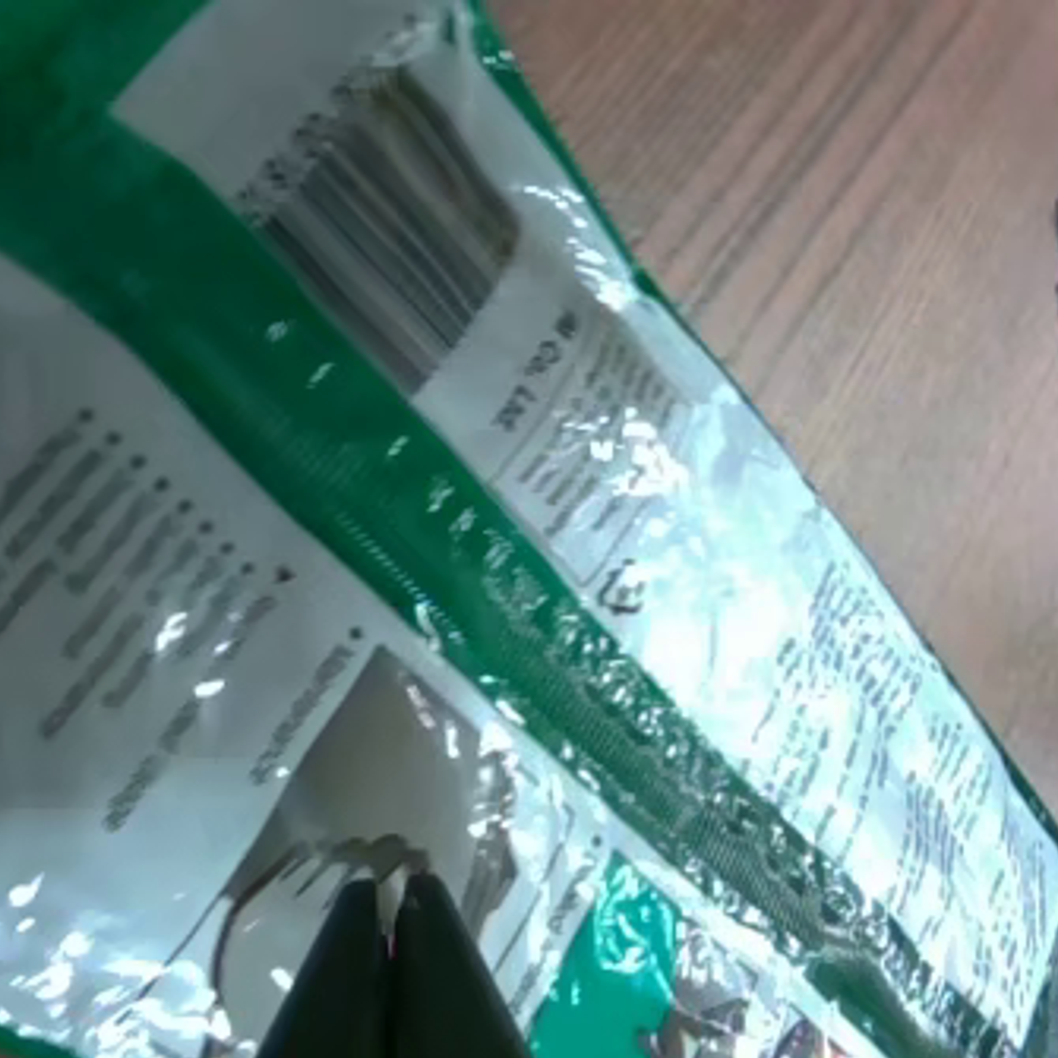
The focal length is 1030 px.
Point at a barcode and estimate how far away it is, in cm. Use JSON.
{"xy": [380, 210], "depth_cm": 12.3}
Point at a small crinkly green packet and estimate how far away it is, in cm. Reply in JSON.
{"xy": [115, 525], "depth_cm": 10.7}
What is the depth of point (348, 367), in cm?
12.0
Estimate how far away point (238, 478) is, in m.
0.114
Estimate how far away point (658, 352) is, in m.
0.152
